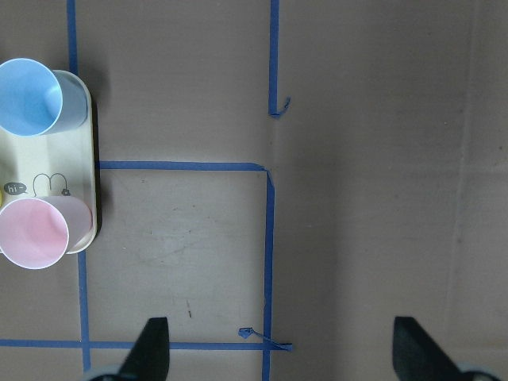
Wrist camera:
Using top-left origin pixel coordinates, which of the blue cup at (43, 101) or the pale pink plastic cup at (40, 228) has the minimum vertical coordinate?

the blue cup

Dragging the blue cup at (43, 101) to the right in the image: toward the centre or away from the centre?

toward the centre

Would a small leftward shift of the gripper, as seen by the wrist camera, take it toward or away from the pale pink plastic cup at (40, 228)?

toward

